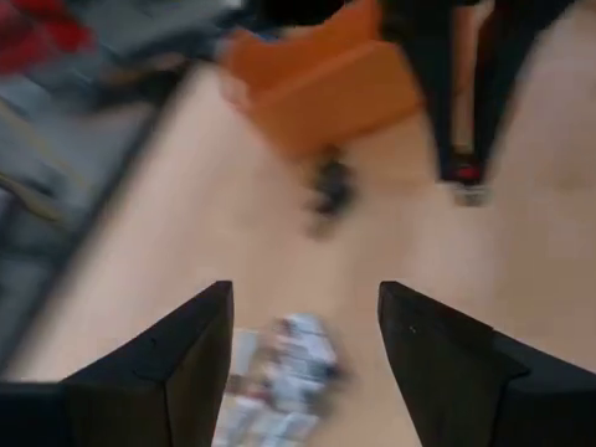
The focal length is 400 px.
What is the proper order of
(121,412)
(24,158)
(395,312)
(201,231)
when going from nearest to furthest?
(121,412) < (395,312) < (201,231) < (24,158)

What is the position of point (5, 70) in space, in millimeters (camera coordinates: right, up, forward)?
(-2570, 1348, 3391)

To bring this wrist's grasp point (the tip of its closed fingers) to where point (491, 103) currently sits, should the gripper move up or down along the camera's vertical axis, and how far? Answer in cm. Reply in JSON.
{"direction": "up", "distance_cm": 6.6}

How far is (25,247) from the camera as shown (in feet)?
7.36

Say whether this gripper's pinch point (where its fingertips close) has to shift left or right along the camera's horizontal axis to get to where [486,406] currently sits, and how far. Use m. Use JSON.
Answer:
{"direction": "right", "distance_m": 0.025}

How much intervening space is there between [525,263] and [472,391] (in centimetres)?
19.3

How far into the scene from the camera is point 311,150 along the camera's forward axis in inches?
13.93

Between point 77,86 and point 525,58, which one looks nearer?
point 525,58

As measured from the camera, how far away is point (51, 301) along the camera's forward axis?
38.8cm

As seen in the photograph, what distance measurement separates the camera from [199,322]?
0.250 ft

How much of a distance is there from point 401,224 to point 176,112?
0.36 metres

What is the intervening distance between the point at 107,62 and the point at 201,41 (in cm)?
345.8

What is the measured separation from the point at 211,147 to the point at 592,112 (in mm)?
334

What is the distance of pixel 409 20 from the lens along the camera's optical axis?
0.15m

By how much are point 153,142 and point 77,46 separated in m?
3.59

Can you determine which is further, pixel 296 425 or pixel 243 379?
pixel 243 379

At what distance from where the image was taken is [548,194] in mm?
252

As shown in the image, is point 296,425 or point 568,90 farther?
point 568,90

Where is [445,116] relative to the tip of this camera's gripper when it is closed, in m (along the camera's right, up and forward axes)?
(0.053, 0.063, 0.052)

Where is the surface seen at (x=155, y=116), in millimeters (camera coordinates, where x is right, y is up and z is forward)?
(-189, 142, 525)

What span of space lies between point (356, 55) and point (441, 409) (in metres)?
0.26

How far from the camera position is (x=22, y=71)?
3.41 metres

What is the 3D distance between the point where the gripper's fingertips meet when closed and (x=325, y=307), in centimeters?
16.1

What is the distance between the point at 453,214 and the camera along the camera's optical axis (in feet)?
0.88

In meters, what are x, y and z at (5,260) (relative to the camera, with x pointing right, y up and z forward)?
(-1.718, -0.215, 2.258)

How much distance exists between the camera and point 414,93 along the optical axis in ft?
1.05

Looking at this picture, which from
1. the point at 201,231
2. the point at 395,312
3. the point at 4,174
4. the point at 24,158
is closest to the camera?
the point at 395,312
